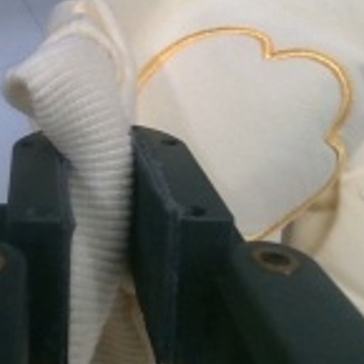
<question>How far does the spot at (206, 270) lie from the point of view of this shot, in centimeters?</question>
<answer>~8.1 centimeters</answer>
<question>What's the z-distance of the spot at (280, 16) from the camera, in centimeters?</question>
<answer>~18.2 centimeters</answer>
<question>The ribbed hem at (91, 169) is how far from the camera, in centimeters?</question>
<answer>~9.8 centimeters</answer>
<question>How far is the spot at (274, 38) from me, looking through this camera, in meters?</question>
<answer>~0.179 meters</answer>
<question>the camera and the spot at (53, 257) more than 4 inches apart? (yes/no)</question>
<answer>no</answer>
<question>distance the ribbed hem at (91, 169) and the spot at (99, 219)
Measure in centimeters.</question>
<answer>~0.9 centimeters</answer>
